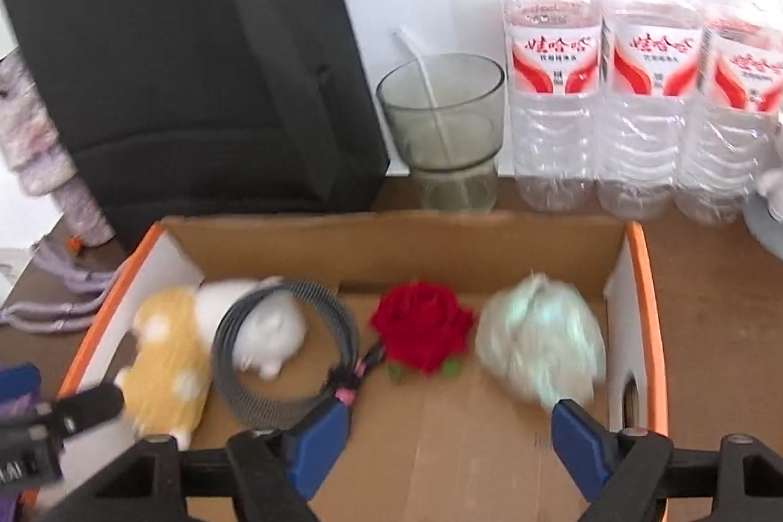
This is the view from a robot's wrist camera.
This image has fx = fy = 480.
Does the red artificial rose fit in 0.042 metres of space side to side? Write 1 for yes and 0 for no. 0
For this image, determine the depth of the yellow-white plush toy at <166, 383>. Answer in meters. 0.254 metres
